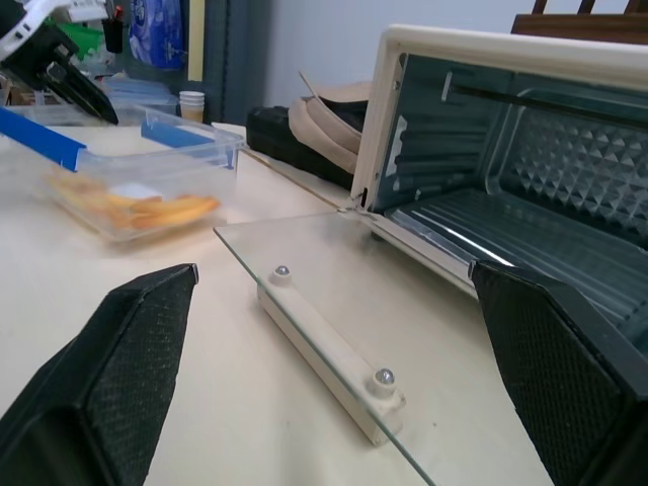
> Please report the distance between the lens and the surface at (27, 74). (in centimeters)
Close to 34.0 cm.
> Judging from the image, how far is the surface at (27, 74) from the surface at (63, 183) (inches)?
My estimate is 3.8 in.
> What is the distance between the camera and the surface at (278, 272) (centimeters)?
About 27.3 cm from the camera.
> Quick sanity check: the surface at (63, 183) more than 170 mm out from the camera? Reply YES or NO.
YES
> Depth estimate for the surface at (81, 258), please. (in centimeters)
31.6 cm.
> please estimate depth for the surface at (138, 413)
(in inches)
Looks like 2.7 in.
